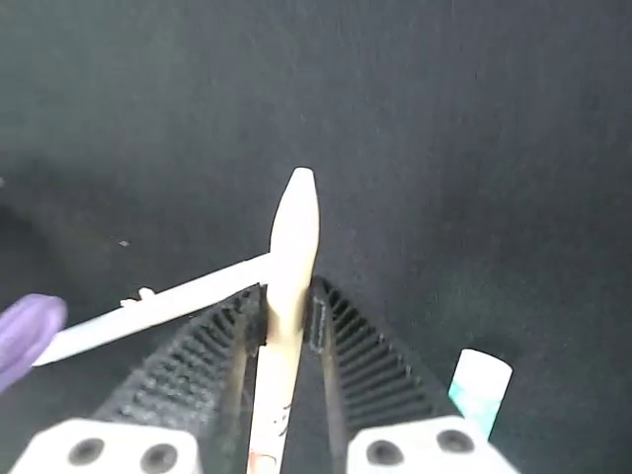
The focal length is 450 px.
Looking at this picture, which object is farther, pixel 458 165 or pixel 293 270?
pixel 458 165

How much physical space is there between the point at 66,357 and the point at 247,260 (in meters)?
0.118

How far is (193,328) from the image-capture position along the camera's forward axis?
10.7 centimetres

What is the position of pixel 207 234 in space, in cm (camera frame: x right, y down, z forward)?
(-5.1, 0.1, 22.1)

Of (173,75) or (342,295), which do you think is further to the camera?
(173,75)

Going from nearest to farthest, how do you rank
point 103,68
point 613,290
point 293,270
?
point 293,270 → point 613,290 → point 103,68

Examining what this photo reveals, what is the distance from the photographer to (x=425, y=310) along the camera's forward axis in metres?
0.199

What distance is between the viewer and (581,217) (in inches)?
7.22

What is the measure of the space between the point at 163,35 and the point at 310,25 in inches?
3.02

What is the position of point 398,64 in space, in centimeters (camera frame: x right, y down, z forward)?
(3.9, -7.5, 20.0)

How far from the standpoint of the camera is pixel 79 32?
0.786 ft

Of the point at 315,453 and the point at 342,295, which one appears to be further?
the point at 315,453

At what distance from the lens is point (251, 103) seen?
21.7cm

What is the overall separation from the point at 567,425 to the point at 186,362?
0.554ft

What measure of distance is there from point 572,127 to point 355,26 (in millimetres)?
103

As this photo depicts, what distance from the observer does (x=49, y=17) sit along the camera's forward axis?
0.244m

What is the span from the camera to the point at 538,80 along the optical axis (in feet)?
0.612

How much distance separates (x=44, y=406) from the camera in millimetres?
249

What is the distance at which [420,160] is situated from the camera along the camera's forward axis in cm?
19.8

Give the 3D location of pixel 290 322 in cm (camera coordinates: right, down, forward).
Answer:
(-0.6, 2.6, 12.8)

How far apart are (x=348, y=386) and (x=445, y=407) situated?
0.064ft

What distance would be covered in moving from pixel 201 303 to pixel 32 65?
0.546ft

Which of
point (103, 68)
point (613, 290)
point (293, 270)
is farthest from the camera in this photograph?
point (103, 68)
